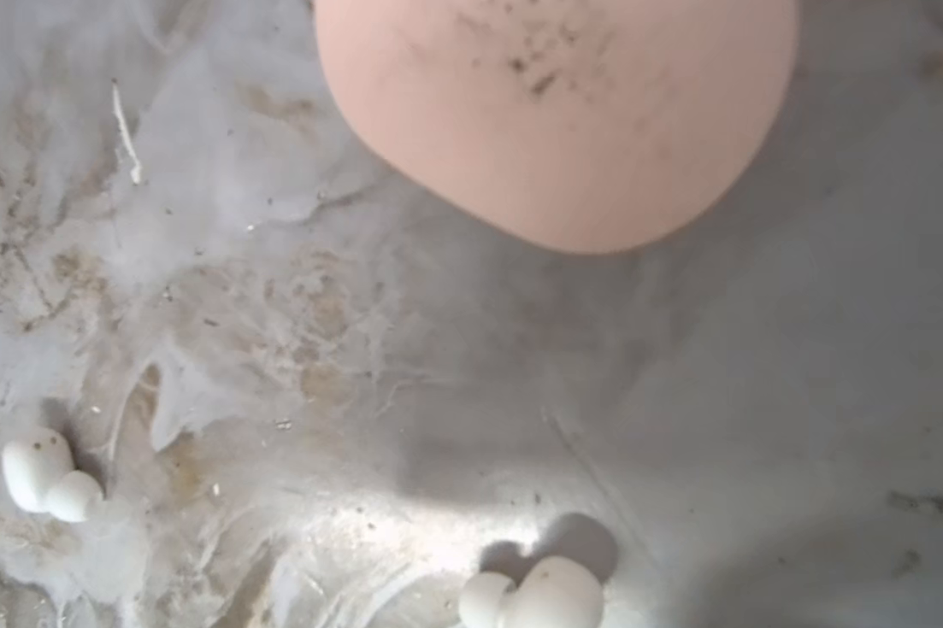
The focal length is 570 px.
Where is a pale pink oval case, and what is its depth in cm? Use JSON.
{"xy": [559, 32], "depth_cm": 6.5}
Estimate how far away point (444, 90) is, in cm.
7.2
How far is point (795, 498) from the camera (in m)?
0.091
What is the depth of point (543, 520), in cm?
10.9
